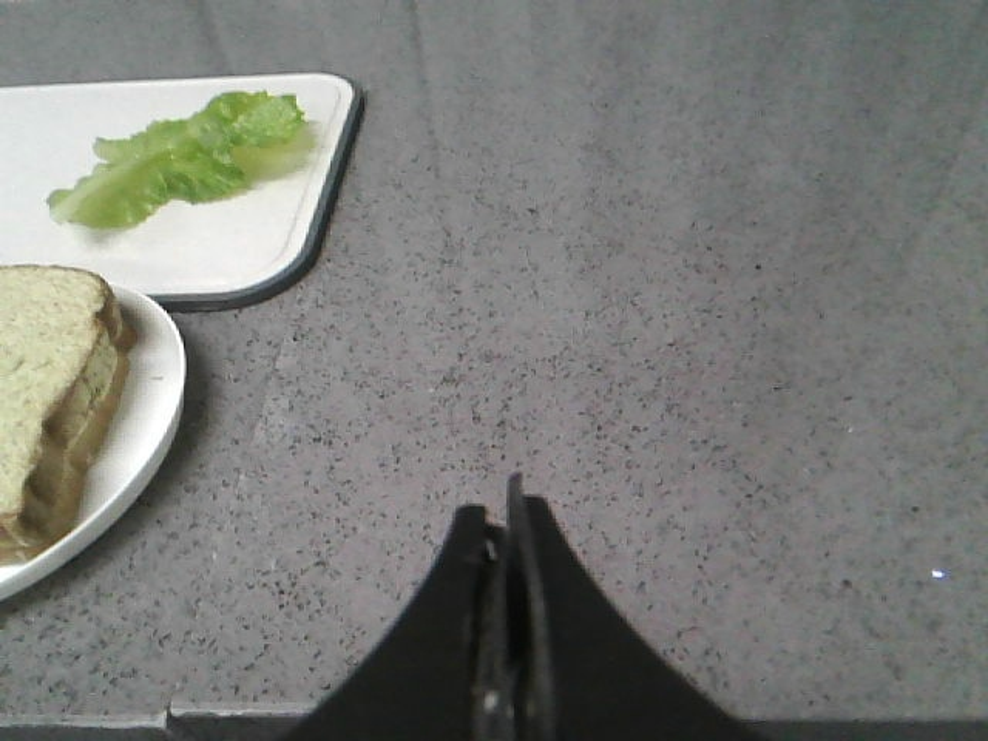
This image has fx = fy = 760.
Laterally, the lettuce lies away from the gripper tips by 18.6 cm left.
Along the gripper's pointing direction, the bread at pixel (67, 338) lies ahead of the fingertips by 20.7 cm.
The sideways correction needed to align the end effector with the plate at pixel (145, 420) is 15.3 cm left.
To point right at the lettuce, the image-frame shift for the gripper is up.
From the lens, the plate at pixel (145, 420) is about 33.0 cm away.
